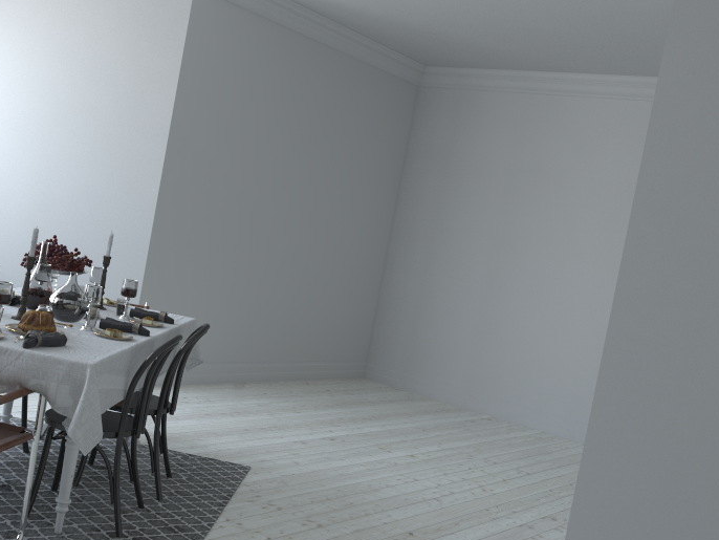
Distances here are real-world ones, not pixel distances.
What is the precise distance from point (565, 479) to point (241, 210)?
3419 millimetres

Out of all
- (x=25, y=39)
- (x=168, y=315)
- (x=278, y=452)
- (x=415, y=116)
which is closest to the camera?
(x=168, y=315)

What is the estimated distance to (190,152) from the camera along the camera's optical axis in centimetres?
736

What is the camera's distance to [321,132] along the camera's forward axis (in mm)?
8687

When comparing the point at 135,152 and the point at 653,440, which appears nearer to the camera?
the point at 653,440

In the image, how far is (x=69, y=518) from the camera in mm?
4167

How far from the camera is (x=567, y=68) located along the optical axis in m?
8.66

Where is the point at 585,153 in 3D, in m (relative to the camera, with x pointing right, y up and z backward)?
(2.10, 1.09, -8.83)

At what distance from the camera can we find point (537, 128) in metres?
9.11

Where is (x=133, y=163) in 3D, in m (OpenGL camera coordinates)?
(-1.74, 0.82, -7.07)

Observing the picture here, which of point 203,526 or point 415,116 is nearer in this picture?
point 203,526

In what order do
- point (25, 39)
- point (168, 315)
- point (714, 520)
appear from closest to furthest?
point (714, 520) < point (168, 315) < point (25, 39)

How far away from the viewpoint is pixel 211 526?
4.44 m

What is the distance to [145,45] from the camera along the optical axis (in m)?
7.02

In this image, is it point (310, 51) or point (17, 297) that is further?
point (310, 51)

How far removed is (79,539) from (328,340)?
18.1ft

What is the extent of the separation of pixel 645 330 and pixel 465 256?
25.0 feet

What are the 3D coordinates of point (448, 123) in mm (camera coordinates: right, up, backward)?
(909, 1515, -9668)

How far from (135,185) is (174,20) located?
1298mm

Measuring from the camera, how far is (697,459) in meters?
1.77

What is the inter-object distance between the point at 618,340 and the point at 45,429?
444cm

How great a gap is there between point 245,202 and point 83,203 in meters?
1.51

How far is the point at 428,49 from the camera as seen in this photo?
8882 mm
